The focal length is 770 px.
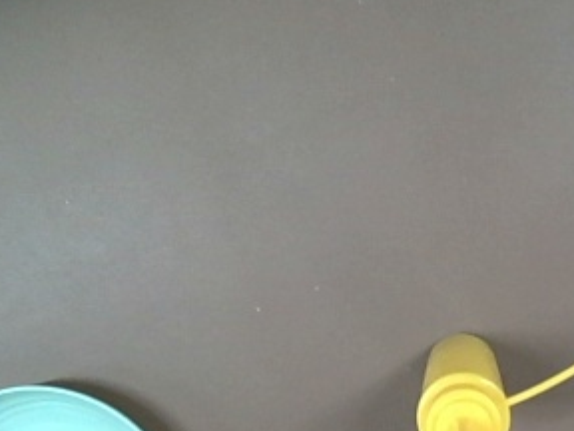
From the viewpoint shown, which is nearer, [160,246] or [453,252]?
[453,252]

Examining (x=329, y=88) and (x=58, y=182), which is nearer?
(x=329, y=88)

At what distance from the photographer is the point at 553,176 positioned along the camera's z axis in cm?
49.8

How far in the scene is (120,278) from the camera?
55.8cm

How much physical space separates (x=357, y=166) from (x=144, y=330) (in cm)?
18.8

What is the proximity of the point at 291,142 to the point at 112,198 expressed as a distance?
0.428 ft

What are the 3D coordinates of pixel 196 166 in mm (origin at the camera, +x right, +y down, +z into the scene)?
(-59, -32, 546)

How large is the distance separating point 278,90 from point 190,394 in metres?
0.217

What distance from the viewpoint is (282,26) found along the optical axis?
534mm

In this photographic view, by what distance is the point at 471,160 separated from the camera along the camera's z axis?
0.508 metres

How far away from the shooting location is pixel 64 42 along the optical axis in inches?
22.21

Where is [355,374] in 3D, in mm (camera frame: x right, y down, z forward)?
(47, 109, 524)

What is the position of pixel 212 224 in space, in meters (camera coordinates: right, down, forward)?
(-0.049, 0.007, 0.544)

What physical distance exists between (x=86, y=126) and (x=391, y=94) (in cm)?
20.9

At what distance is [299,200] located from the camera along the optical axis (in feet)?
1.745

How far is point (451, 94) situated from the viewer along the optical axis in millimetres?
511

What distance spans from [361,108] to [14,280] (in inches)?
10.68

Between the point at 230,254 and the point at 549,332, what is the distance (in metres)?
0.224

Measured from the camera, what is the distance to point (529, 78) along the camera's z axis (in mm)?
501

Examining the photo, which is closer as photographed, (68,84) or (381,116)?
(381,116)

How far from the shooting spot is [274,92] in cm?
53.5
